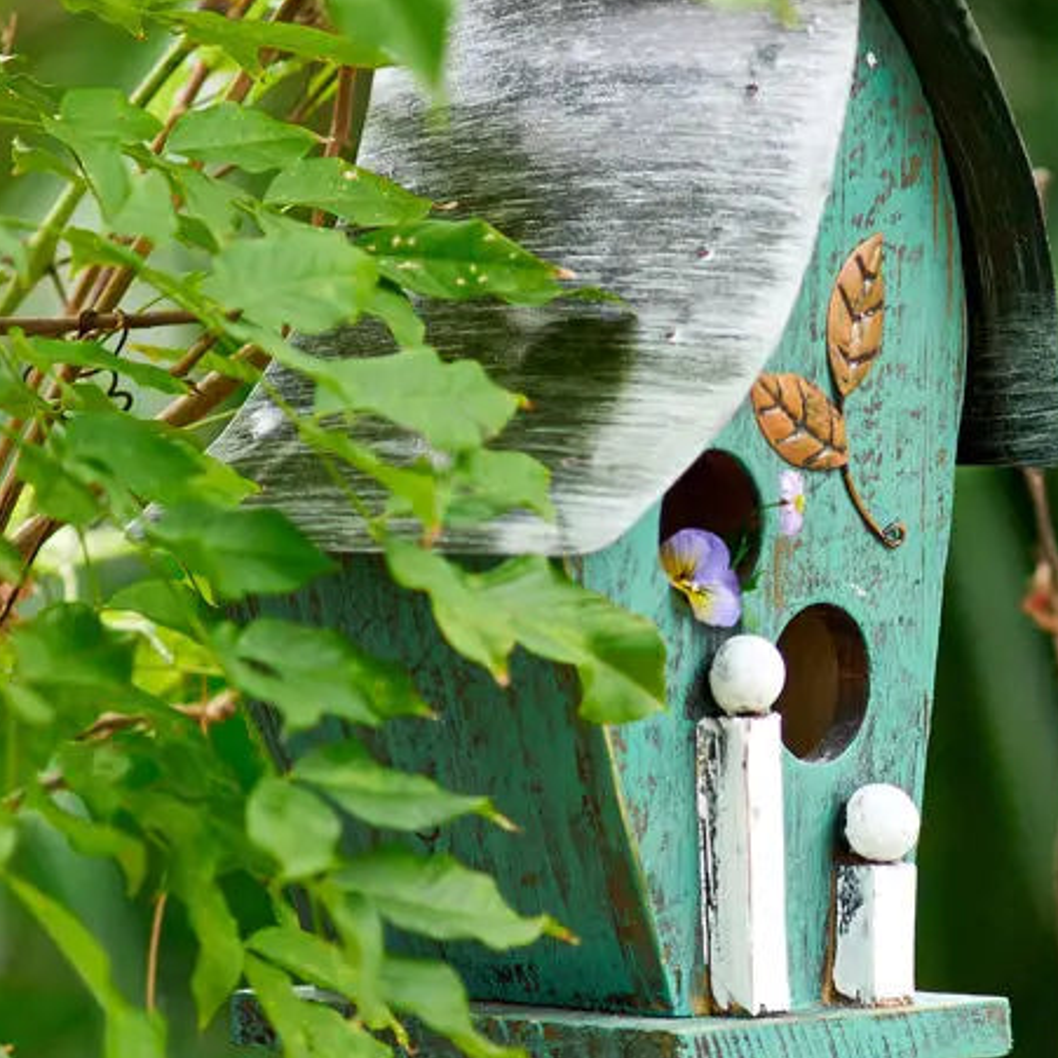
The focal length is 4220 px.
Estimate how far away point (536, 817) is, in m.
0.856
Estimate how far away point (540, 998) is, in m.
0.869
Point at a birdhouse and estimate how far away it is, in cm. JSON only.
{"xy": [714, 475], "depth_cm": 91.1}
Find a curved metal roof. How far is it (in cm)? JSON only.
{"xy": [672, 200], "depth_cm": 86.7}
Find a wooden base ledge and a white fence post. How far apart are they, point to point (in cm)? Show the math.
Wooden base ledge: at (719, 1040), depth ≈ 83.4 cm
White fence post: at (744, 831), depth ≈ 86.4 cm
Difference in the image plane ≈ 3.8 cm
Depth difference = 86.4 - 83.4 = 3.0 cm
Distance = √(difference in the image plane² + depth difference²) = √(3.8² + 3.0²) = 4.8 cm
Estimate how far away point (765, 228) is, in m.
0.863
